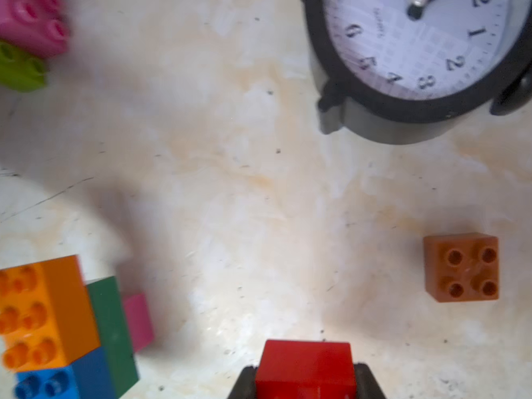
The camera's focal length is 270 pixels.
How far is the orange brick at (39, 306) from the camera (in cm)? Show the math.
True size ~ 4.8 cm
Edge pixels: (29, 264), (55, 367)
Apparent size = sqrt((55 - 29)**2 + (367 - 264)**2) = 106 px
Distance = focal length * true size / apparent size = 270 * 4.8 / 106 = 12.2 cm
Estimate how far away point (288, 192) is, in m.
0.168
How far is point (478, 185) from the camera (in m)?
0.157
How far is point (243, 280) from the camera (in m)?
0.176
